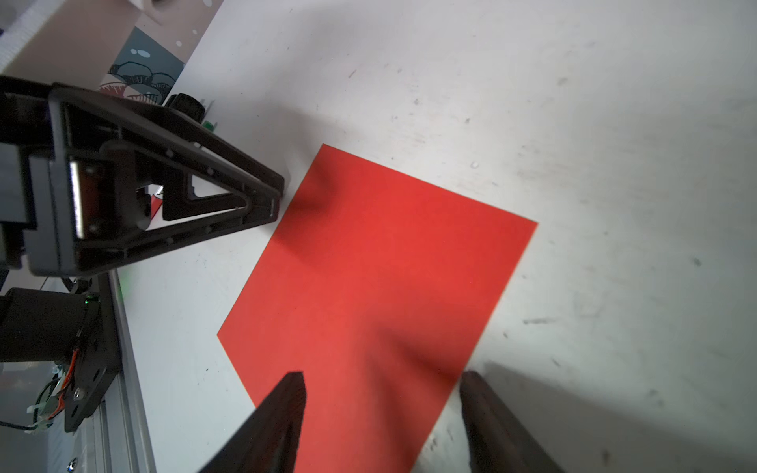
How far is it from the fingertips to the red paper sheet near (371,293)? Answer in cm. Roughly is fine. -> 4
